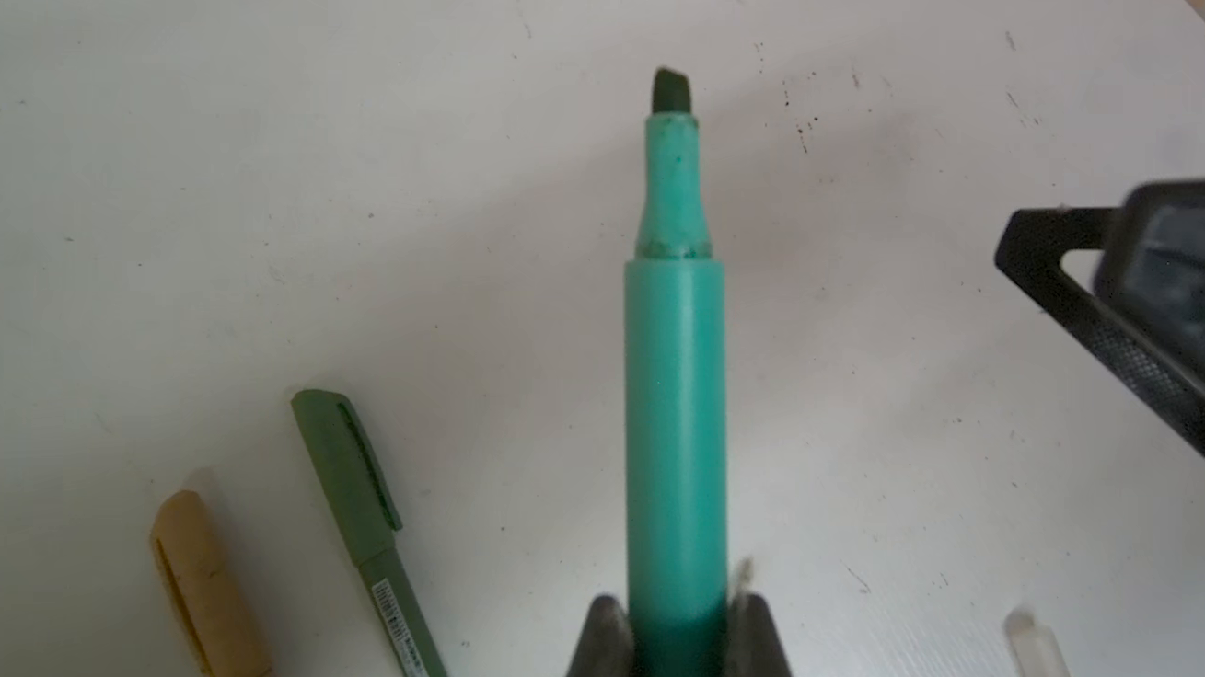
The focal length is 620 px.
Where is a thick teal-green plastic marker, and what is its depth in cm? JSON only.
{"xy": [677, 568], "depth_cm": 9.0}
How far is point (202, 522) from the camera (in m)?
0.189
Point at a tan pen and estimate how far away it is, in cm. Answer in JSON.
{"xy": [205, 595], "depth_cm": 18.0}
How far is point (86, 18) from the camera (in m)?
0.249
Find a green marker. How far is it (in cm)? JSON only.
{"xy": [346, 464], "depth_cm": 20.2}
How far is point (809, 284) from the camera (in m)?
0.276
